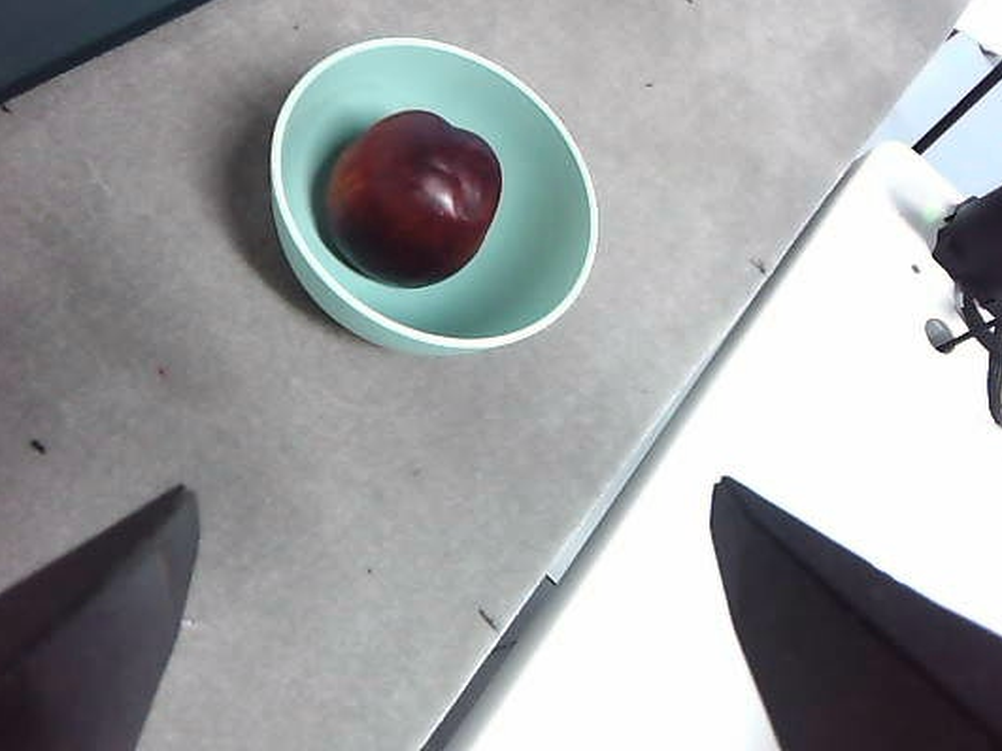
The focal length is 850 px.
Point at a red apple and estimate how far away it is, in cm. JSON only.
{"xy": [416, 183], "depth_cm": 28.7}
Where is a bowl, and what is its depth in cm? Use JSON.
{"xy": [525, 278], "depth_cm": 32.5}
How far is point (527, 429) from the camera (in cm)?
33.6
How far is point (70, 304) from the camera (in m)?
0.287
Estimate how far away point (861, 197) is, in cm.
46.6
